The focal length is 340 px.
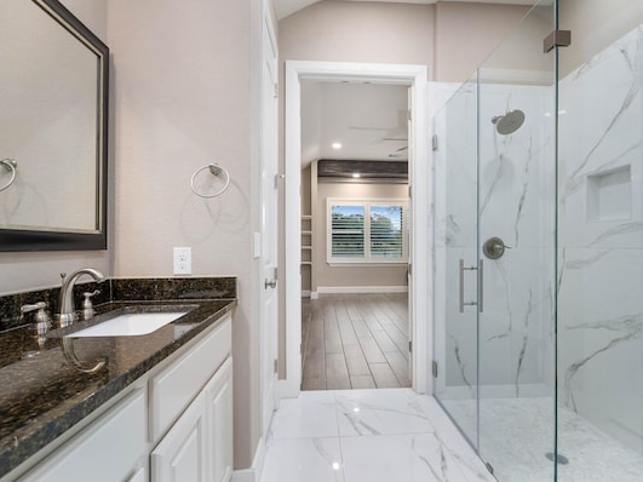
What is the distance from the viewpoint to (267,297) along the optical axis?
209 centimetres

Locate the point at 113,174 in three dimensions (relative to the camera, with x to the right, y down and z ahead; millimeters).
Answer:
(-963, -309, 1660)

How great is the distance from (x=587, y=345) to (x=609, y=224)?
2.36ft

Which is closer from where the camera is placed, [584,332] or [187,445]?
[187,445]

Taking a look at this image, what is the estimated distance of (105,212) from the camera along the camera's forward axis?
1.62 metres

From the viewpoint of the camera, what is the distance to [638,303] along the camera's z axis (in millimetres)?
1612

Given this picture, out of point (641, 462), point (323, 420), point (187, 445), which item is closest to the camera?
point (187, 445)

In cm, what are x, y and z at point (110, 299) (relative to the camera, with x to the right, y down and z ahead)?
(-96, 27, 164)

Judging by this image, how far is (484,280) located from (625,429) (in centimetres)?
102

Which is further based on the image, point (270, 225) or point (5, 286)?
point (270, 225)

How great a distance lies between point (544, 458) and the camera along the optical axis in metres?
1.50

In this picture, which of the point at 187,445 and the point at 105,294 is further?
the point at 105,294

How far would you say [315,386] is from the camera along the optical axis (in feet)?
9.07

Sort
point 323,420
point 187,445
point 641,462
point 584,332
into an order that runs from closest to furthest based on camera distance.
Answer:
1. point 187,445
2. point 641,462
3. point 584,332
4. point 323,420

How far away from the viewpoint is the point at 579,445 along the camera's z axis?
1.66 m

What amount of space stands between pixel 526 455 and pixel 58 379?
1964mm

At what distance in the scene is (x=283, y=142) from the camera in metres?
2.57

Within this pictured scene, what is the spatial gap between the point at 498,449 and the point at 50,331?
6.75ft

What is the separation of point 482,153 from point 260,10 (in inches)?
59.5

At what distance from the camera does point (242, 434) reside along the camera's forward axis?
5.37 feet

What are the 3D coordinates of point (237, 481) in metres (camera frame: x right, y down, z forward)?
(-0.38, 1.12, 1.61)

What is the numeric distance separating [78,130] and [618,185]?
2.66 metres

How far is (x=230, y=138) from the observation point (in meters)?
1.65
